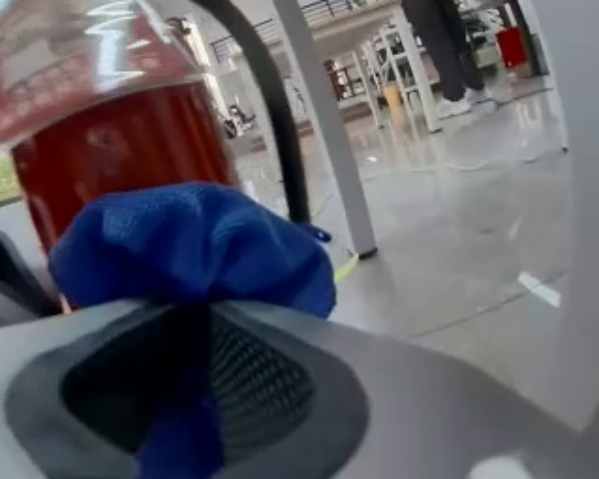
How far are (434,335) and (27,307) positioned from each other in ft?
1.521

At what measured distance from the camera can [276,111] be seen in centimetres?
13.9

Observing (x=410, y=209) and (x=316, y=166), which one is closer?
(x=410, y=209)

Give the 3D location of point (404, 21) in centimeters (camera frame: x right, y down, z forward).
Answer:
(67.2, -111.6, 131.8)

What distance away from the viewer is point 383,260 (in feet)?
2.083

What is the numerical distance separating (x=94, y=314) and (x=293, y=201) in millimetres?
113

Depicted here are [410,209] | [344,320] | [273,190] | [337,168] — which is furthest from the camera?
[273,190]

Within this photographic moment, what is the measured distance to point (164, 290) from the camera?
0.097m

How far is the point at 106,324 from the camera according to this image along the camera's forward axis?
7.2 cm

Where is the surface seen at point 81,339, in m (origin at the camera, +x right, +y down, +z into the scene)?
(-0.054, 0.030, 0.062)

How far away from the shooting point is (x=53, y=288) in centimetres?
13.6

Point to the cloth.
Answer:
(184, 239)

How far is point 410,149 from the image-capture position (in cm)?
141.2

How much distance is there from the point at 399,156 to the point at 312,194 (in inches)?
18.97

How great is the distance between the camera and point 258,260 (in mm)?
108

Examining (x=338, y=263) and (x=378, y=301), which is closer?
(x=378, y=301)

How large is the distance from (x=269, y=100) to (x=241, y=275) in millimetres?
90

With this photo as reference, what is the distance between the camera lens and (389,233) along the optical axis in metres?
0.728
